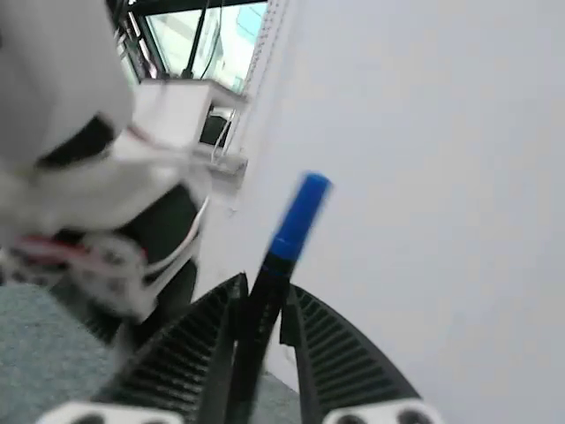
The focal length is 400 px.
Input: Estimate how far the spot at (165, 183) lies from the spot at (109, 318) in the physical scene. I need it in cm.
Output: Roughly 5.8 cm.
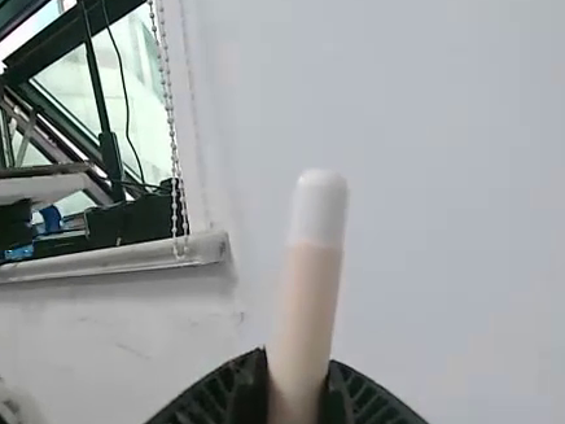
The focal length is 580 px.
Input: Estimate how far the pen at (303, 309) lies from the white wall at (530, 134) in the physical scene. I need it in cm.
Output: Roughly 30.8 cm.
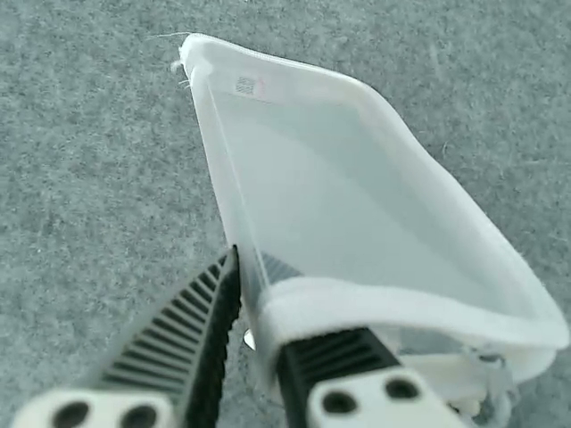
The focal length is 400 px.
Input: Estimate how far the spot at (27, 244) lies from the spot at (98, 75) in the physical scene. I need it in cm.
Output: Roughly 11.6 cm.
